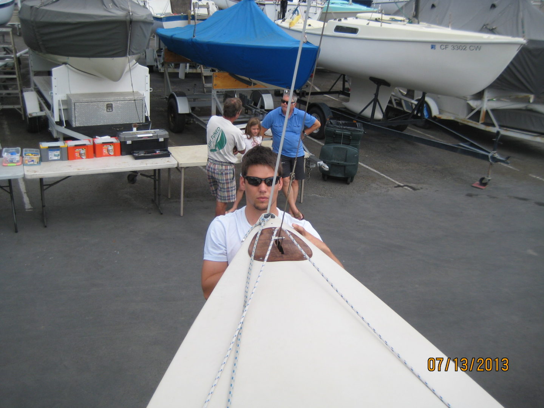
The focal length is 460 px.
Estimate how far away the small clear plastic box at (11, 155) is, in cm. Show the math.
Edge pixels: (2, 156), (21, 156)
True size ≈ 22.7 cm
Apparent size = 21 − 2 = 19 px
Distance = focal length × true size ÷ apparent size = 460 × 22.7 ÷ 19 = 549.6 cm
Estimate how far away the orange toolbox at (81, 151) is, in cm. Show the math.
Edge pixels: (67, 149), (93, 149)
True size ≈ 34.2 cm
Apparent size = 93 − 67 = 26 px
Distance = focal length × true size ÷ apparent size = 460 × 34.2 ÷ 26 = 605.1 cm
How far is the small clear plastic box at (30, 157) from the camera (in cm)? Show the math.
Edge pixels: (22, 157), (40, 157)
True size ≈ 21.6 cm
Apparent size = 40 − 22 = 18 px
Distance = focal length × true size ÷ apparent size = 460 × 21.6 ÷ 18 = 552.0 cm
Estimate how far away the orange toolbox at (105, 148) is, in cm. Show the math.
Edge pixels: (93, 146), (120, 146)
True size ≈ 35.4 cm
Apparent size = 120 − 93 = 27 px
Distance = focal length × true size ÷ apparent size = 460 × 35.4 ÷ 27 = 603.1 cm
